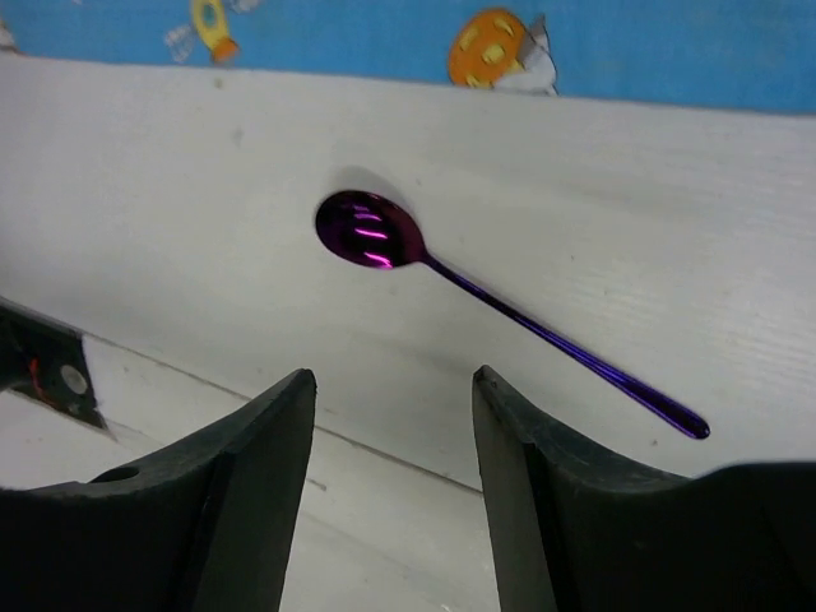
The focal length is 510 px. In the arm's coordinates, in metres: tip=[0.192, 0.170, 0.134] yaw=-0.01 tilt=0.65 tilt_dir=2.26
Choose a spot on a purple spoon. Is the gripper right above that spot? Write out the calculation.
Purple spoon: pixel (523, 324)
Spot straight below the gripper: (502, 269)
Error right in the image ≈ 0.012 m
Error up in the image ≈ -0.026 m
Image right, in the arm's axes = (cos(yaw), sin(yaw)) = (cos(-0.01), sin(-0.01)) = (1.000, -0.010)
Image up, in the arm's axes = (-sin(yaw), cos(yaw)) = (0.010, 1.000)
Move = error right * image right + error up * image up = 0.012 * (1.000, -0.010) + (-0.026) * (0.010, 1.000) = (0.012, -0.026) m
New position = tip + move = (0.192, 0.170) + (0.012, -0.026) = (0.204, 0.144) m
Distance to move = sqrt(0.012^2 + (-0.026)^2) = 0.029 m
Lined up (within 0.02 m)? 0.029 >= 0.02, so no
